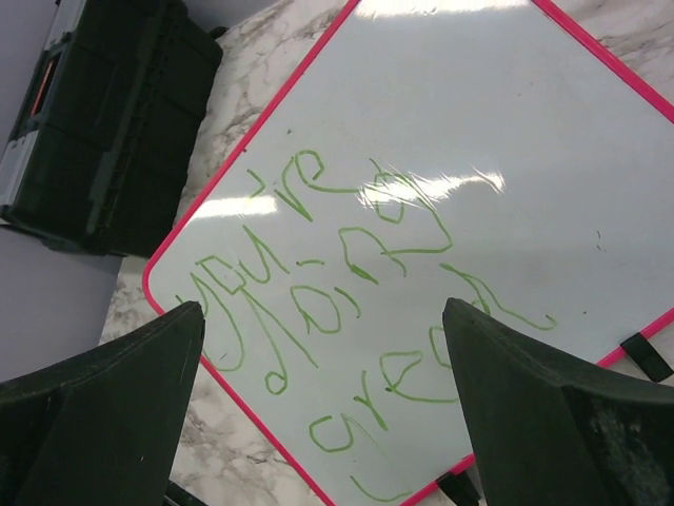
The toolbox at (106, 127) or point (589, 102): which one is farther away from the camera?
toolbox at (106, 127)
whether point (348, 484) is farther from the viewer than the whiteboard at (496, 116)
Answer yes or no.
Yes.
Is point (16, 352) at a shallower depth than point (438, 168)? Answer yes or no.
No.
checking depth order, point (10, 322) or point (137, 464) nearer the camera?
point (137, 464)
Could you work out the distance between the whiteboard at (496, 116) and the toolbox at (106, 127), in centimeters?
53.2
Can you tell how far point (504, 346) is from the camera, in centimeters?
9.9
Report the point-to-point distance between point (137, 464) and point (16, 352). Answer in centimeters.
76.3
